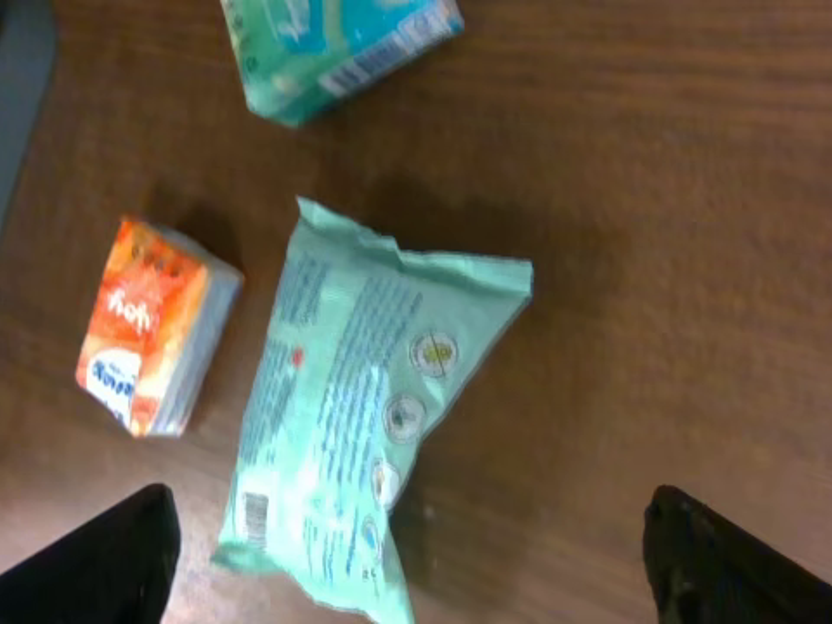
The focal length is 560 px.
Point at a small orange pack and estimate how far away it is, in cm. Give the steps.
Position in the image: (169, 293)
Edge pixels: (117, 417), (186, 239)
Span in the image = √((186 − 117)² + (417 − 239)²) = 191 px
Actual span ≈ 7.8 cm
Depth = focal length × actual span ÷ span in the image = 560 × 7.8 ÷ 191 = 22.9 cm
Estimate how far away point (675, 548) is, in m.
0.085
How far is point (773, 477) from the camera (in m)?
0.148
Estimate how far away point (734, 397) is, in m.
0.152
